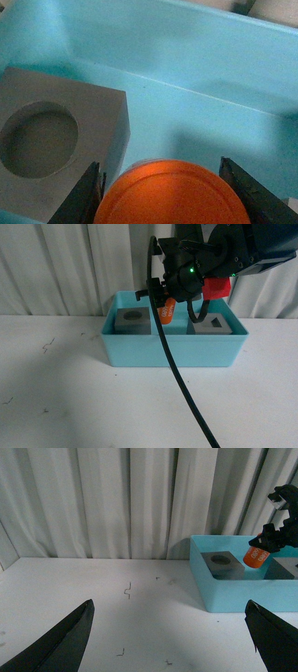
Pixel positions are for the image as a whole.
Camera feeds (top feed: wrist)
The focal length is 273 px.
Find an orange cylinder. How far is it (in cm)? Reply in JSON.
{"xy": [171, 215], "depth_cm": 7.2}
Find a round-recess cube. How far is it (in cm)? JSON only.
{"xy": [39, 142], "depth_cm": 17.3}
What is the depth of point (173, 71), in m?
0.253
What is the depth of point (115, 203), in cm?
7.4
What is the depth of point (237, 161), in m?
0.240
